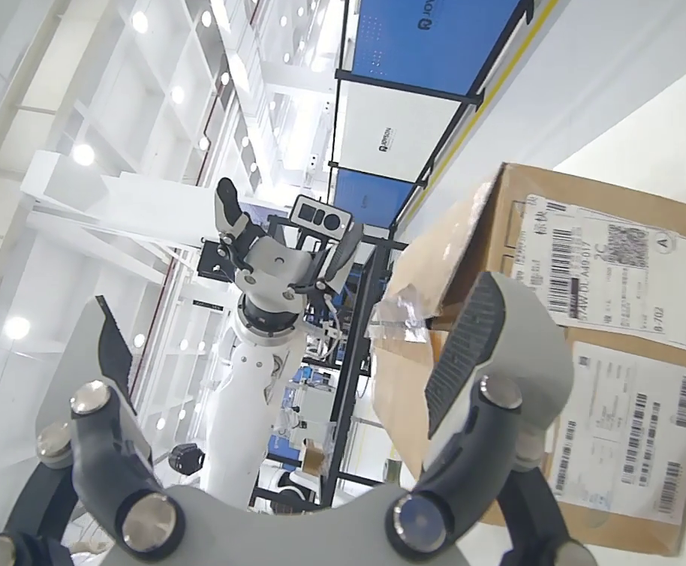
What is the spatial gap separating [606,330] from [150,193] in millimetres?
4090

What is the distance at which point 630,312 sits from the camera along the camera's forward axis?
0.249 meters

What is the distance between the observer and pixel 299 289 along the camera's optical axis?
1.073 feet

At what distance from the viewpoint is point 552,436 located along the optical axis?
0.792 ft

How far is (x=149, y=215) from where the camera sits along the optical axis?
3.561 meters

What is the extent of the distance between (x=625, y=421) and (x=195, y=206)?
147.41 inches

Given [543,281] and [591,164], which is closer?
[543,281]

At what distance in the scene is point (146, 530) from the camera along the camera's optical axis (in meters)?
0.058

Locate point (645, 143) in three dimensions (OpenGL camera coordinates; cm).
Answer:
(28.3, 12.8, -34.0)

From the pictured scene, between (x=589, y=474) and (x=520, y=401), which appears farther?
(x=589, y=474)

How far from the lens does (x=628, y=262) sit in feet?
0.826

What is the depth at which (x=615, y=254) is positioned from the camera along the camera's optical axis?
0.252 m

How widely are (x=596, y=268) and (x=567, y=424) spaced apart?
101mm

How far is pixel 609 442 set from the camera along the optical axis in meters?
0.242

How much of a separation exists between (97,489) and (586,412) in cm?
26.9

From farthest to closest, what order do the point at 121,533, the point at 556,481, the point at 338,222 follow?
the point at 338,222 > the point at 556,481 > the point at 121,533

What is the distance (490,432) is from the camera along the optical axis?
7.0 centimetres

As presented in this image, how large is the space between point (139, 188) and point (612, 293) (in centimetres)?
418.3

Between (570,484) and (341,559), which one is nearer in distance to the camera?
(341,559)

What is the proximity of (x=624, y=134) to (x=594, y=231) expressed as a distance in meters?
0.203

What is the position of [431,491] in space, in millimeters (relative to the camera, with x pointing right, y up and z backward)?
(15, -36, -66)

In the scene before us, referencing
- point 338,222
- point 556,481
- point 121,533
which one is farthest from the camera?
point 338,222

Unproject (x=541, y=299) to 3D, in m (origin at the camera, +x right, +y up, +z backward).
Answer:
(0.128, -0.011, -0.247)
